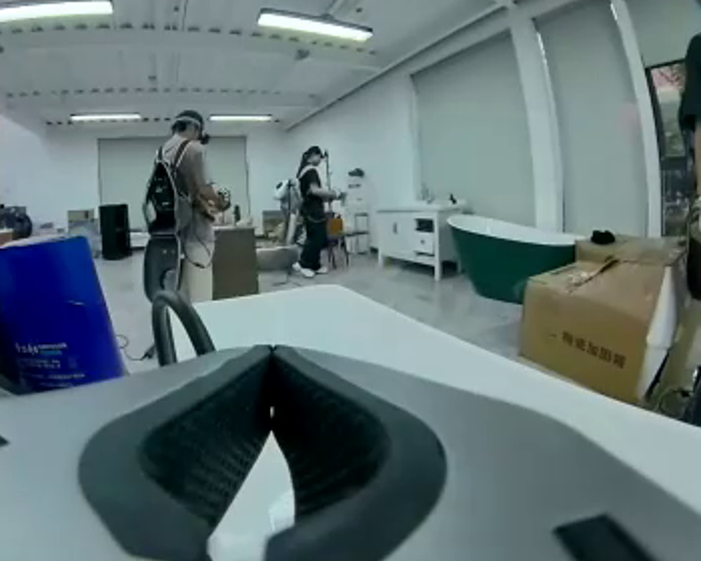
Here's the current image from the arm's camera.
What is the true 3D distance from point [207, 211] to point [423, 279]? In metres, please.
Approx. 2.46 metres

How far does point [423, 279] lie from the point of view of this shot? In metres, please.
Approx. 3.44 metres

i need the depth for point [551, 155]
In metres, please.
Approx. 2.48 metres

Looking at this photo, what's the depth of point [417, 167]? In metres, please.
Approx. 3.93 metres

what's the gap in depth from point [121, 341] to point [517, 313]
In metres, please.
Approx. 0.57 metres

